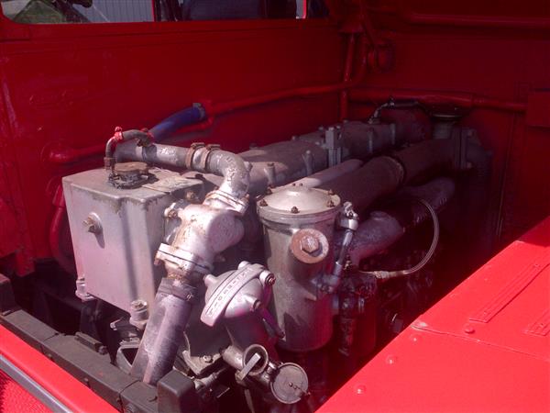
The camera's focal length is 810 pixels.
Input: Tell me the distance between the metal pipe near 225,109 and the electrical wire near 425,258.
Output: 57 cm
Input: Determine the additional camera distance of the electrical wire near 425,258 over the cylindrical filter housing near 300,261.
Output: 33 cm
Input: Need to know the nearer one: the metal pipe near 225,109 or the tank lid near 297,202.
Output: the tank lid
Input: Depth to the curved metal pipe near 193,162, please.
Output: 151 cm
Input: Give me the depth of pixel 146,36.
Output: 170 cm
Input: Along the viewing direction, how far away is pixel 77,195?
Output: 147 cm
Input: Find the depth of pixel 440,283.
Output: 211 cm
